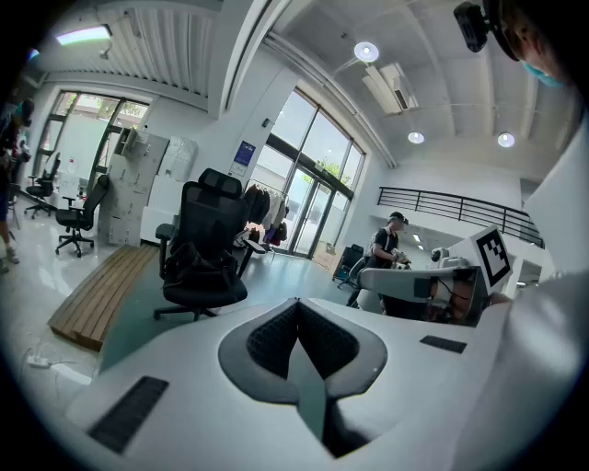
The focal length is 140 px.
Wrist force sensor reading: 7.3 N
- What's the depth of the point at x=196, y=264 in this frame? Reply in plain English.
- The point at x=196, y=264 appears at a camera distance of 2.3 feet.
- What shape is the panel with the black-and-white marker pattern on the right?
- Square
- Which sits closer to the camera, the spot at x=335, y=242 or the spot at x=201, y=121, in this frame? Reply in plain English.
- The nearer to the camera, of the spot at x=335, y=242 and the spot at x=201, y=121, is the spot at x=201, y=121.
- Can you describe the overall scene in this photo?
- This is a bright indoor workspace with white walls, a high ceiling and tall windows. Office chairs stand around the room, clothes hang on a rack near the windows, and a few people are present. Pale equipment with dark padded gripper parts fills the foreground.
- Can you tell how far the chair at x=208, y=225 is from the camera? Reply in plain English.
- The distance between the lens and the chair at x=208, y=225 is 3.2 feet.
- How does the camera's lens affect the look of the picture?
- Fisheye distortion with dark corners
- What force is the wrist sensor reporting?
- The wrist force sensor is reporting 7.3 N.
